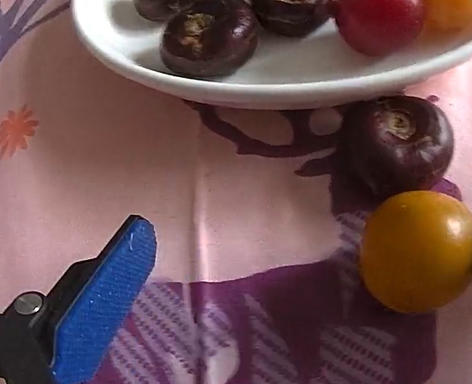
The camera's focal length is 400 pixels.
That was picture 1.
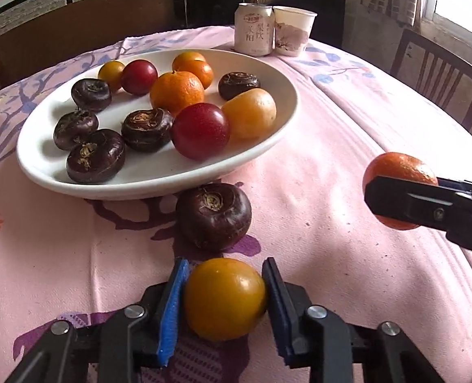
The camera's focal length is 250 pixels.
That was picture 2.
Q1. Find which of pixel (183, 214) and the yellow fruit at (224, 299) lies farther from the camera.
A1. Pixel (183, 214)

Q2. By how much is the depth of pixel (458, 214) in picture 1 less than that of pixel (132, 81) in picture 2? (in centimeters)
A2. 12.8 cm

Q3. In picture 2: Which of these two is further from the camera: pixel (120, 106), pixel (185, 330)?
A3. Pixel (120, 106)

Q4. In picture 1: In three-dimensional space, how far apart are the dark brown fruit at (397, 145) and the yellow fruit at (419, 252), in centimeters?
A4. ~4.3 cm

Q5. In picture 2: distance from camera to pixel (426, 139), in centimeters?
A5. ~22.9 cm

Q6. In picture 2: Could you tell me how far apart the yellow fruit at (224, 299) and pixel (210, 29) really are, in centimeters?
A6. ~57.0 cm

